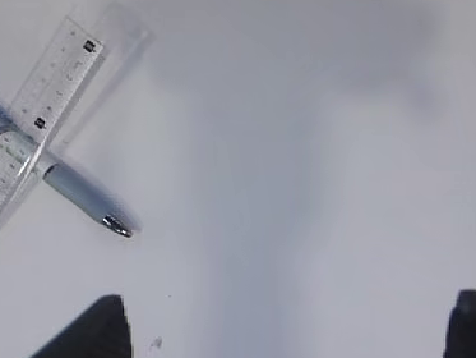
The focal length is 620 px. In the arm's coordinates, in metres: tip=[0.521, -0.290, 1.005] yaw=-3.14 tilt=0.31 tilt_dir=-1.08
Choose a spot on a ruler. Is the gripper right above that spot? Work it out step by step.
Ruler: at (58, 77)
Spot straight below the gripper: (334, 166)
Offset right in the image ≈ -0.143 m
Offset up in the image ≈ 0.045 m
Image right, in the arm's axes = (cos(yaw), sin(yaw)) = (cos(-3.14), sin(-3.14)) = (-1.000, -0.002)
Image up, in the arm's axes = (-sin(yaw), cos(yaw)) = (0.002, -1.000)
Move = offset right × image right + offset up × image up = -0.143 × (-1.000, -0.002) + 0.045 × (0.002, -1.000) = (0.143, -0.045) m
Goal = tip + move = (0.521, -0.290) + (0.143, -0.045) = (0.664, -0.335) m
Distance to move = √(0.143² + (-0.045)²) = 0.150 m
Lined up (within 0.02 m)? 0.150 ≥ 0.02, so no
